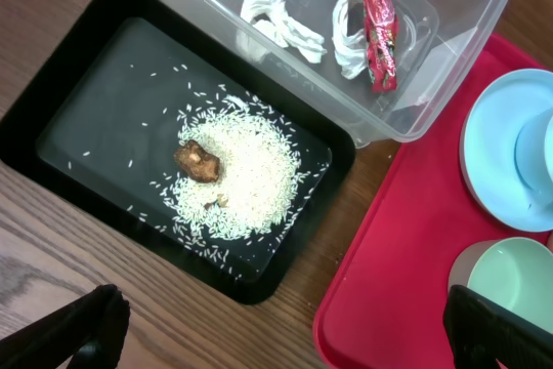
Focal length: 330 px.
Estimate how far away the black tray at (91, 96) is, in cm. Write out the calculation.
Physical size ~ 27.6 cm
Edge pixels: (49, 59), (309, 237)
Size in pixels = sqrt((309 - 49)**2 + (237 - 59)**2) = 315 px
Depth = focal length * physical size / size in pixels = 330 * 27.6 / 315 = 28.9 cm
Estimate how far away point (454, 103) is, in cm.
37.8
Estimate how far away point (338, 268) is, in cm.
35.4
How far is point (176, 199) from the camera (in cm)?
32.4
